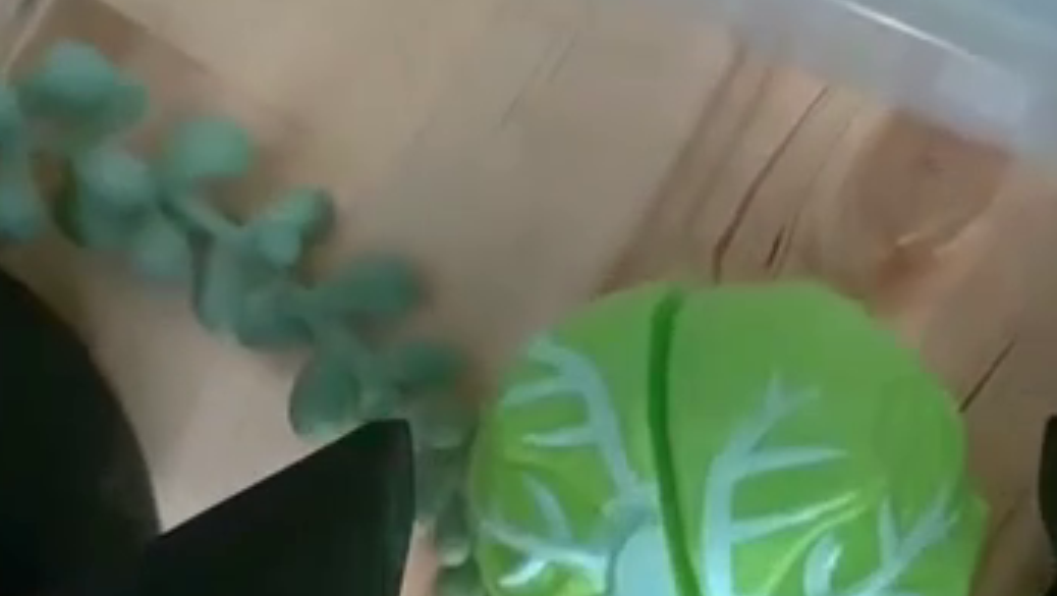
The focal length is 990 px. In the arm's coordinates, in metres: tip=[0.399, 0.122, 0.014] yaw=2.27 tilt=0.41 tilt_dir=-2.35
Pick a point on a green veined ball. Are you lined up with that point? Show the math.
Green veined ball: at (716, 515)
Going straight down, the gripper lands at: (743, 456)
Error right in the image ~ -0.003 m
Error up in the image ~ -0.002 m
Image right, in the arm's axes = (cos(yaw), sin(yaw)) = (cos(2.27), sin(2.27)) = (-0.644, 0.765)
Image up, in the arm's axes = (-sin(yaw), cos(yaw)) = (-0.765, -0.644)
Move = error right * image right + error up * image up = -0.003 * (-0.644, 0.765) + (-0.002) * (-0.765, -0.644) = (0.003, -0.001) m
New position = tip + move = (0.399, 0.122) + (0.003, -0.001) = (0.402, 0.121) m
Length of the move = sqrt(0.003**2 + (-0.001)**2) = 0.003 m
Lined up (within 0.02 m)? 0.003 < 0.02, so yes
